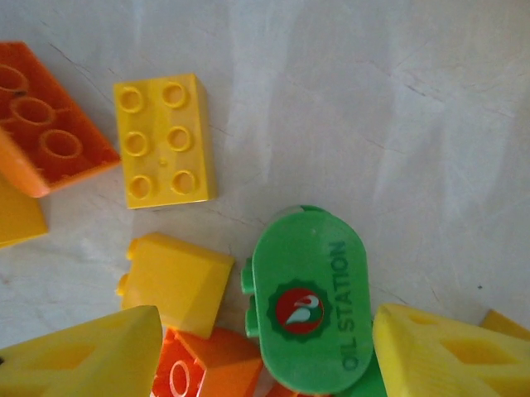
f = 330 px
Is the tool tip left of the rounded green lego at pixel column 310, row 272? yes
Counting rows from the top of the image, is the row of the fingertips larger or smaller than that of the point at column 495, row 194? larger
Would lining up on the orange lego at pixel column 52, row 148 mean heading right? no
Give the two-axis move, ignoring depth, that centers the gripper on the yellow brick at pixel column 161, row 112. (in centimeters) 3.9 cm left, 4.9 cm up
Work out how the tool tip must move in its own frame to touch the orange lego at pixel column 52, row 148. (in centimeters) 7.9 cm left, 3.7 cm up, 4.8 cm forward
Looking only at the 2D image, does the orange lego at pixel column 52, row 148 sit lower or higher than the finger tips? higher
